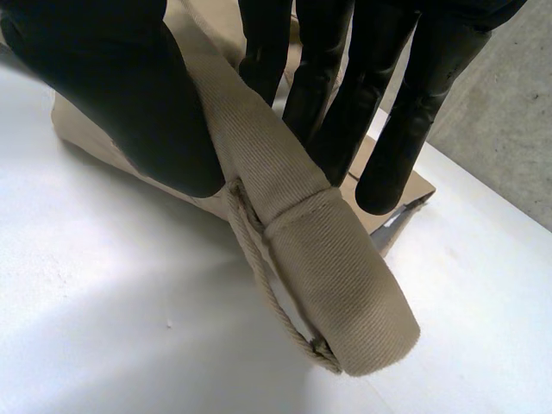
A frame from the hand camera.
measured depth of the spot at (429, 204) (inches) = 15.8
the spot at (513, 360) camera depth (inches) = 9.3
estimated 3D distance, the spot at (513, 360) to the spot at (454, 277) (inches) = 2.9
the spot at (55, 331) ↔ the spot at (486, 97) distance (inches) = 26.8
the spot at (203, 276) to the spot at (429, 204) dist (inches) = 12.4
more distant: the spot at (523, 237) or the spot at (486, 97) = spot at (486, 97)
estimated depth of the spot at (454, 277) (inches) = 11.5
